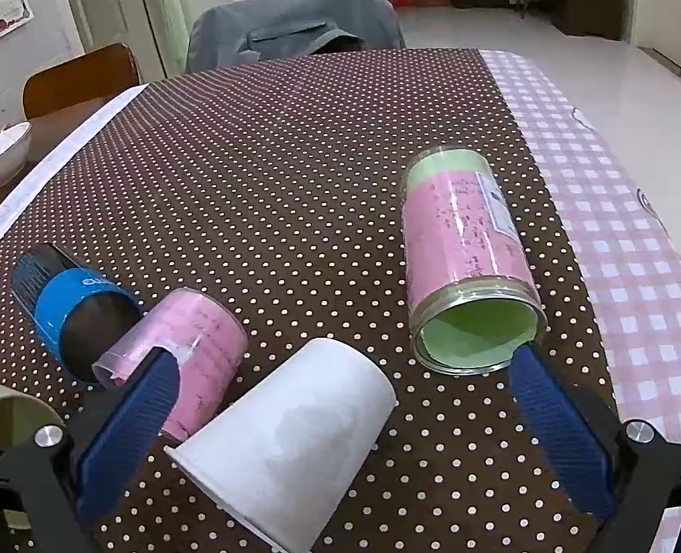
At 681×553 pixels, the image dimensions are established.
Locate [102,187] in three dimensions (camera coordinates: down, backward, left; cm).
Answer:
(-9.8, -42.1, 28.0)

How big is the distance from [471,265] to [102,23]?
2.515 metres

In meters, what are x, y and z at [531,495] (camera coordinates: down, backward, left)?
(0.108, -0.164, -0.090)

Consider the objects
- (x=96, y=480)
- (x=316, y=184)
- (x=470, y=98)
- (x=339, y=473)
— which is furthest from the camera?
(x=470, y=98)

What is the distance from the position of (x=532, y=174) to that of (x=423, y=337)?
0.673 ft

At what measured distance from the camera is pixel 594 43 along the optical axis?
8.448 ft

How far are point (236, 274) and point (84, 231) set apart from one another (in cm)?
20.2

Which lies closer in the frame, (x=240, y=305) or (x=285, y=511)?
(x=285, y=511)

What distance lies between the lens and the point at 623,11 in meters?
2.449

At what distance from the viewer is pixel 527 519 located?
157 millimetres

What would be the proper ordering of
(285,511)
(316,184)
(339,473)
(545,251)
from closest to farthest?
(285,511), (339,473), (545,251), (316,184)

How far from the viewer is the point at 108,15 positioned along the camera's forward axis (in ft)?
5.620

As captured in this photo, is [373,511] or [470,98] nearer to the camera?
[373,511]

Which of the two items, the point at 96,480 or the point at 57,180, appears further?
the point at 57,180

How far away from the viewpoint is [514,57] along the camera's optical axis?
1.783ft

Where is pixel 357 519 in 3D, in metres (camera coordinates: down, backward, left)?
(0.117, -0.174, -0.008)

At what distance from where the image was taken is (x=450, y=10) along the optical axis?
3.502 meters

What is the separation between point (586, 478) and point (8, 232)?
0.573m

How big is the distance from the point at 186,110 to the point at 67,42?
1.202 metres

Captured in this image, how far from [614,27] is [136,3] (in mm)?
3777

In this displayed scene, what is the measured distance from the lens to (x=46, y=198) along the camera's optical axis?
1.415ft

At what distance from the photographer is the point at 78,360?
208mm

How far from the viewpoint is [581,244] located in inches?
10.53
